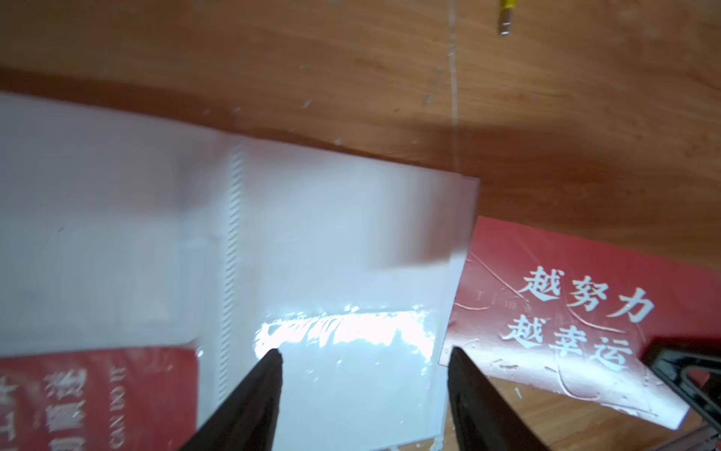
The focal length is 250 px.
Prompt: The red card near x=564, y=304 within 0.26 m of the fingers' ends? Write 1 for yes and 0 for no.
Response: 1

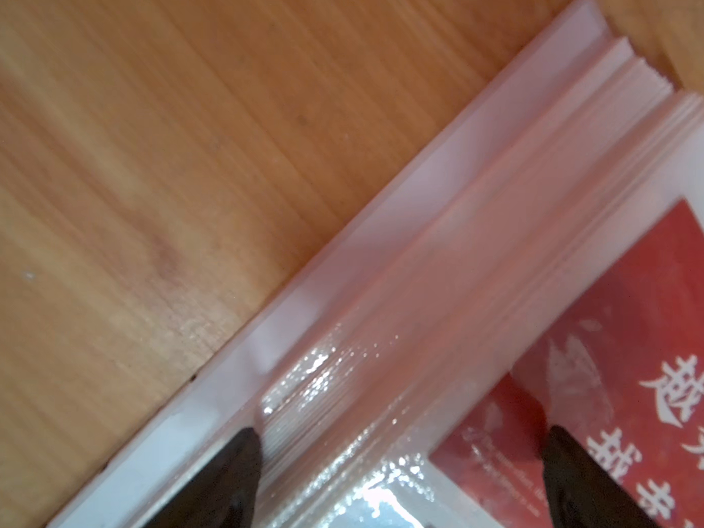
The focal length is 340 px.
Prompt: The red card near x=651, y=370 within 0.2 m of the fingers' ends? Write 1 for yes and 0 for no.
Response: 1

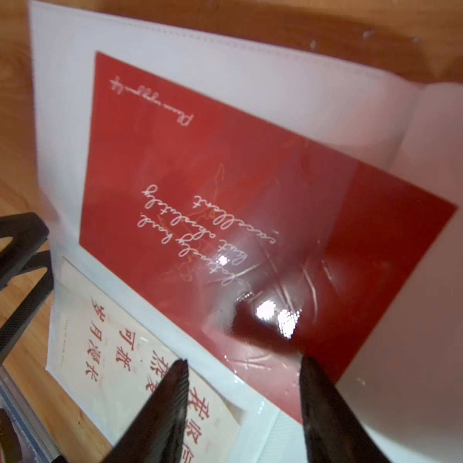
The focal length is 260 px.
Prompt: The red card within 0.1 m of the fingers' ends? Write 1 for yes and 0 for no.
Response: 1

